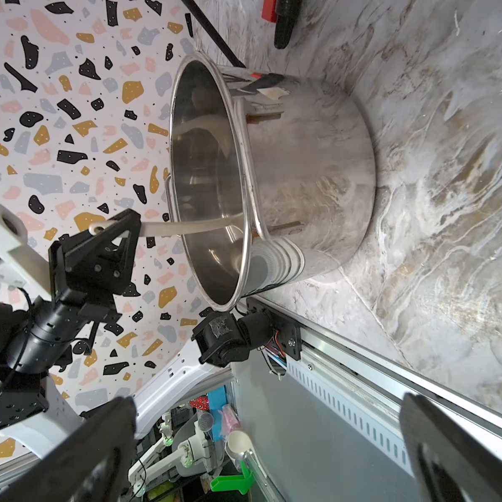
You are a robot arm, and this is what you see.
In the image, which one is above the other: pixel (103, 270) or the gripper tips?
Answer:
pixel (103, 270)
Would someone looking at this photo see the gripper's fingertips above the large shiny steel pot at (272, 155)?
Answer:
no
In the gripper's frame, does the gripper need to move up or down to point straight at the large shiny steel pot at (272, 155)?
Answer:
up
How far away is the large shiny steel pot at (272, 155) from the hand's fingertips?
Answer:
approx. 19.0 centimeters
